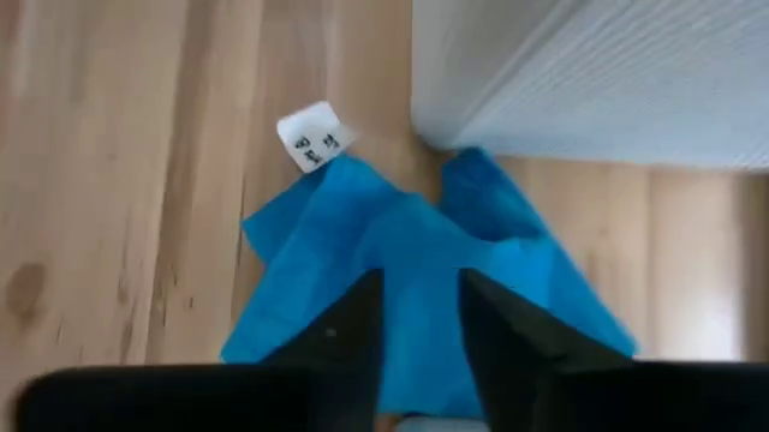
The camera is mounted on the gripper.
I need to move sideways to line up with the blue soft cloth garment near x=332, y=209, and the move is 4.2 cm left.
